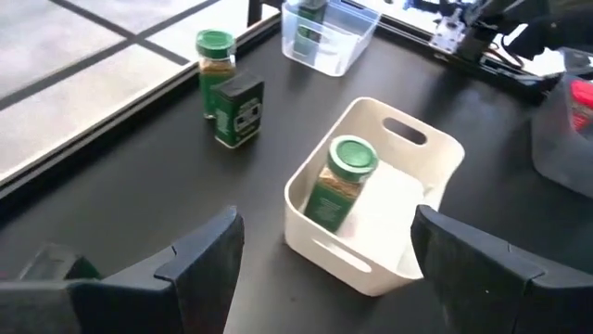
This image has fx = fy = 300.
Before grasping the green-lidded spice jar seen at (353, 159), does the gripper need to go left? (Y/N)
N

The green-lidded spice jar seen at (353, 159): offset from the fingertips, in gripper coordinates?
right 3.6 cm / down 2.4 cm / forward 14.9 cm

